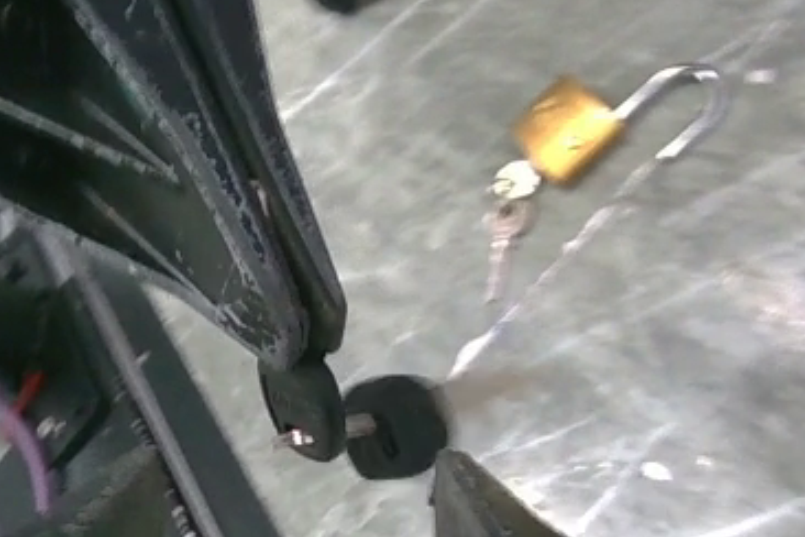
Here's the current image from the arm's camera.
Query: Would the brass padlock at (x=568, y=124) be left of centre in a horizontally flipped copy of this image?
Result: Yes
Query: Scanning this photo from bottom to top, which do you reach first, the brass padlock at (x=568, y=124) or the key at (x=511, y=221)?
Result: The key
